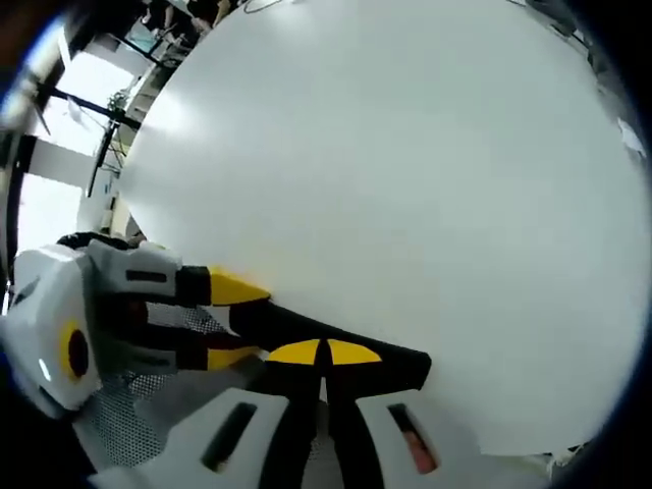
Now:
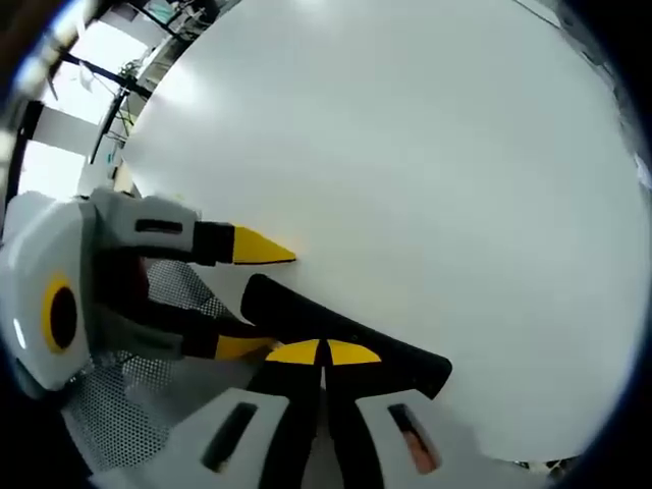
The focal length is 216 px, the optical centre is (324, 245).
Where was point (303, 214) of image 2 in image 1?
[282, 234]
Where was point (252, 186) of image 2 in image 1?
[236, 212]
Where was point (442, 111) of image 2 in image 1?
[407, 115]
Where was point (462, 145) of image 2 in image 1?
[428, 145]
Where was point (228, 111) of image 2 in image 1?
[210, 141]
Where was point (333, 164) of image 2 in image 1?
[306, 184]
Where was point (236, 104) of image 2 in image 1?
[217, 133]
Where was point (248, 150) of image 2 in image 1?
[230, 178]
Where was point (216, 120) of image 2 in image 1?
[200, 151]
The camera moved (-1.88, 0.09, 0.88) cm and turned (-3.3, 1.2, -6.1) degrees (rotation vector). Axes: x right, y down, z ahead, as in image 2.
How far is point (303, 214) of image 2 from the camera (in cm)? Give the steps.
In image 1: (282, 234)
Lens distortion: small
Without the rotation = (282, 234) rotated by (3.3, -1.2, 6.1) degrees = (279, 217)
Shift in x = 279 − 303 = -24 px
Pixels from centre = 279 − 324 = -45 px
Depth = (focal length × move right − pixels from centre × move ahead) / shift = (216 × (-1.88) − (-45) × 0.88) / (-24) = (-406.08 − (-39.6)) / (-24) = -366.48 / (-24) = 15.3 cm
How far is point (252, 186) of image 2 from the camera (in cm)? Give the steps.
In image 1: (236, 212)
Lens distortion: small
Without the rotation = (236, 212) rotated by (3.3, -1.2, 6.1) degrees = (234, 189)
Shift in x = 234 − 252 = -18 px
Pixels from centre = 234 − 324 = -90 px
Depth = (focal length × move right − pixels from centre × move ahead) / shift = (216 × (-1.88) − (-90) × 0.88) / (-18) = (-406.08 − (-79.2)) / (-18) = -326.88 / (-18) = 18.2 cm
